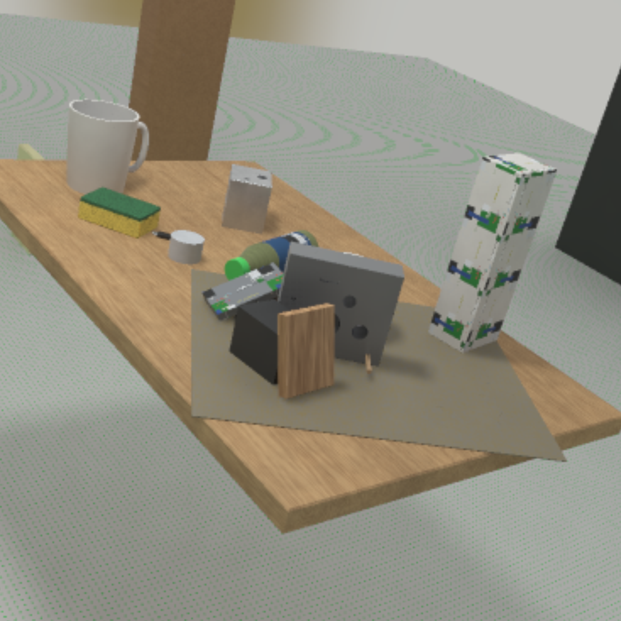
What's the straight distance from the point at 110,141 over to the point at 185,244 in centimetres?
22 centimeters
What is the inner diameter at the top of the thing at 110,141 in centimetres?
9 centimeters
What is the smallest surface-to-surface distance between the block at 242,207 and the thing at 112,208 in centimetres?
10 centimeters
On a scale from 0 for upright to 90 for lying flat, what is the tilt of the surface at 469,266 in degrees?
0 degrees
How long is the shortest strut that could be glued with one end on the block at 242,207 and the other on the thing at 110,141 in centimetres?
13 centimeters
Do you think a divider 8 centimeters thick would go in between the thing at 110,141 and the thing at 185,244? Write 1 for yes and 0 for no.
1
